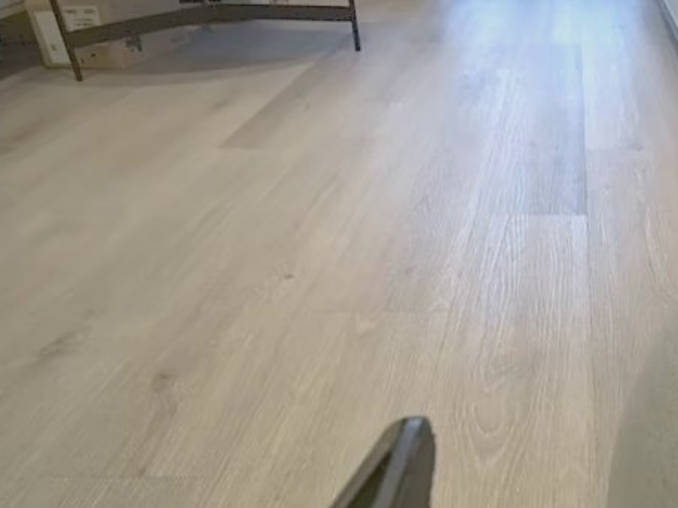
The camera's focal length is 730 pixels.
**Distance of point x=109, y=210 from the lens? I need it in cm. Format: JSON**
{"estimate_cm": 142.6}

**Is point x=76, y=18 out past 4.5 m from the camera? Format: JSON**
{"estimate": false}

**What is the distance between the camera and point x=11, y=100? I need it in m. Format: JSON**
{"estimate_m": 2.126}

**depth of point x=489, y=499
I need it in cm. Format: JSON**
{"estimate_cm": 67.1}

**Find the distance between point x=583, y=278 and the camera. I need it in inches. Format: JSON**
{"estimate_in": 39.1}

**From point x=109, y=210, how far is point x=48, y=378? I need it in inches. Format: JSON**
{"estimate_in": 19.1}

